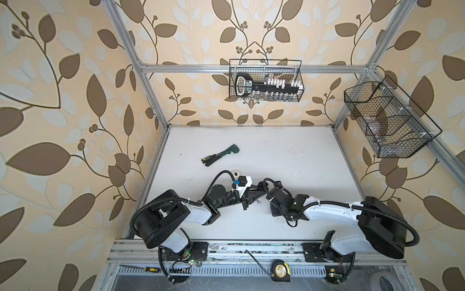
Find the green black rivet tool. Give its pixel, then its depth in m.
(234, 149), 1.086 m
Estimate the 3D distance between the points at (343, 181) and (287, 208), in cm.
49.1
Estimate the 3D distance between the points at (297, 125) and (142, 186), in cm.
105.4
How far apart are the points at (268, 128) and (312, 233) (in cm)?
66.7
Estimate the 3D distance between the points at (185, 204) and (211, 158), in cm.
52.7
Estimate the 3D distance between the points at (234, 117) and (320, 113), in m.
0.573
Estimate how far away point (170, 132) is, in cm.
120.1
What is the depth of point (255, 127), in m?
1.249
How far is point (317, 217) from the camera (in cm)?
55.8
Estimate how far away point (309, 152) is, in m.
1.088
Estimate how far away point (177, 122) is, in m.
1.244
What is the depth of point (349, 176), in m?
0.985
